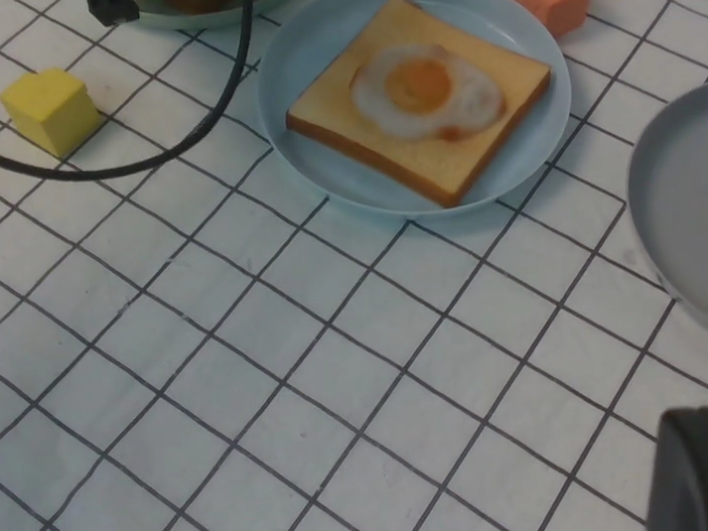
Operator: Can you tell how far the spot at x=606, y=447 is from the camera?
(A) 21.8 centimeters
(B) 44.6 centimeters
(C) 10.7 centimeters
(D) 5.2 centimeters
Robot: (B) 44.6 centimeters
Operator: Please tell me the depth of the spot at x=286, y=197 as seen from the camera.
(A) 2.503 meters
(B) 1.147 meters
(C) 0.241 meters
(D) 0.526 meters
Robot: (D) 0.526 meters
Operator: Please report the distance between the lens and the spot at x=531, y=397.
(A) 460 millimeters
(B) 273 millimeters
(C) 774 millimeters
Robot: (A) 460 millimeters
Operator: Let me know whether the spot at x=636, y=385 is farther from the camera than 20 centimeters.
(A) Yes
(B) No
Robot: (A) Yes
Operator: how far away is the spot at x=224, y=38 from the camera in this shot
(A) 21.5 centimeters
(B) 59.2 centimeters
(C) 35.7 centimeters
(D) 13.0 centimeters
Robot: (B) 59.2 centimeters
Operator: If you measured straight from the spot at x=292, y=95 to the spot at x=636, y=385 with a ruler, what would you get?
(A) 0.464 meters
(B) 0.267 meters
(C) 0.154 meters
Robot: (B) 0.267 meters
